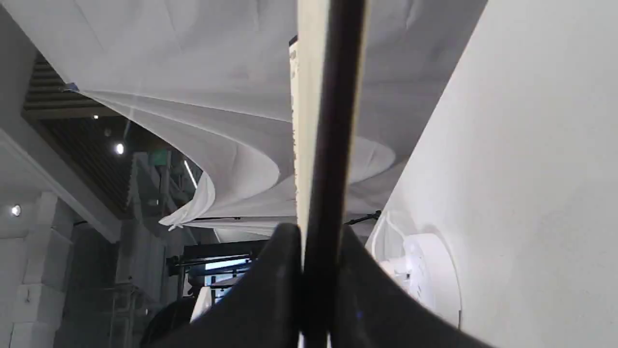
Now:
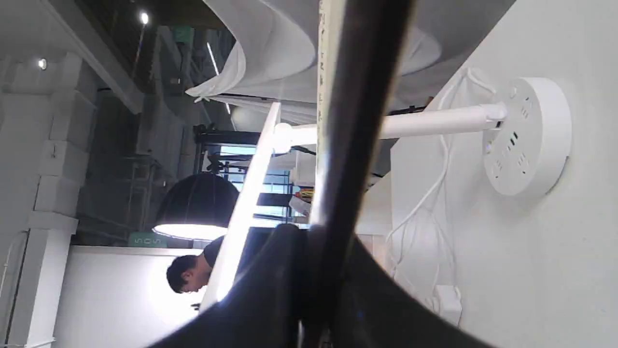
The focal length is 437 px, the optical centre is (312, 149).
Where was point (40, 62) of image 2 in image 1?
[14, 209]
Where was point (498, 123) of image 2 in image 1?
[407, 276]
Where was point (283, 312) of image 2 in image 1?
on the gripper
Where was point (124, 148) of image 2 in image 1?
[102, 280]
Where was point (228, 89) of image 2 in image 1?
[201, 214]
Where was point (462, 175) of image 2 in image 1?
hidden
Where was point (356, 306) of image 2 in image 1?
on the gripper
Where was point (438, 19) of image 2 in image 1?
[386, 131]
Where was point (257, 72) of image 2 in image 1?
[227, 195]
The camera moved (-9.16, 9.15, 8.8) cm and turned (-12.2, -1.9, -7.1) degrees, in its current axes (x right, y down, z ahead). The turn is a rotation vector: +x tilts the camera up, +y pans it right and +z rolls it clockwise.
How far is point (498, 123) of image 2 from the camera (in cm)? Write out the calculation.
Same point in image 1: (407, 276)
Lens distortion: small
With the camera's turn undone = (407, 276) rotated by (12.2, 1.9, 7.1) degrees = (408, 191)
Parallax in x = 408 - 498 = -90 px
Pixels from centre = 408 - 312 = 96 px
Depth = (focal length * move right - pixels from centre * move ahead) / parallax = (437 * (-9.16) - 96 * 8.8) / (-90) = (-4002.92 - 844.8) / (-90) = -4847.72 / (-90) = 53.9 cm
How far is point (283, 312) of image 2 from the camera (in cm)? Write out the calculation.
Same point in image 1: it moves with the camera, so can't triangulate
Estimated depth: about 7.5 cm
